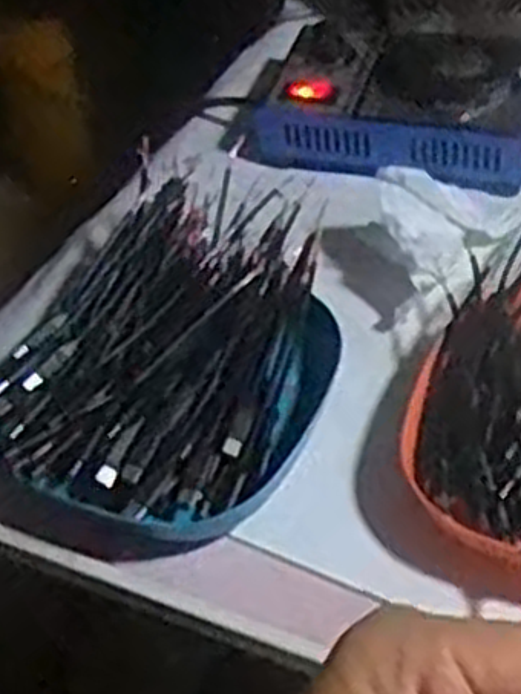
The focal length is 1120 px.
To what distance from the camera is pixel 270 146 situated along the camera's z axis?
0.60 m

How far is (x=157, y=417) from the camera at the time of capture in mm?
475

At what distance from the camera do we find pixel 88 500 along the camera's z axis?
452mm

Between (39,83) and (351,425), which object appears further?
(39,83)

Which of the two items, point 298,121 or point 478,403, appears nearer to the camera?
point 478,403

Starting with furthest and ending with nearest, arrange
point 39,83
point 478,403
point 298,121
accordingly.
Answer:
1. point 39,83
2. point 298,121
3. point 478,403

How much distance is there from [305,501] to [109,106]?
0.61 m

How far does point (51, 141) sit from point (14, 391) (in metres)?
0.61

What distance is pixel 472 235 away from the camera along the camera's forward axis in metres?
0.55

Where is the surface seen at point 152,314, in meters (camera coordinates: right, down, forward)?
(-0.048, -0.015, 0.505)

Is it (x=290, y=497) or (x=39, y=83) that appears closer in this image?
(x=290, y=497)

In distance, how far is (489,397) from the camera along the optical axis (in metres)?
0.46

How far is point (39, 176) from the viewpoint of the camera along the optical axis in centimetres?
108.1

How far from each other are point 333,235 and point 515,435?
0.550 ft

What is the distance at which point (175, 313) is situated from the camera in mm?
506

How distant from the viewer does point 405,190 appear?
0.53 meters

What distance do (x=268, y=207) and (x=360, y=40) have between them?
0.14 m

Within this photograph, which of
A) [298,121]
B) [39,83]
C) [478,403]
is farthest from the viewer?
[39,83]

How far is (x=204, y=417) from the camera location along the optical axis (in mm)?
478

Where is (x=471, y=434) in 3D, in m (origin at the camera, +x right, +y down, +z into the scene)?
(0.084, 0.034, 0.449)

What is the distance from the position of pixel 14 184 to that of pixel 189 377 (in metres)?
0.63

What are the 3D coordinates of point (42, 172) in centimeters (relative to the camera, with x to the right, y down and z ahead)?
(-21.0, -16.9, 107.7)

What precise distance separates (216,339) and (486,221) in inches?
6.18
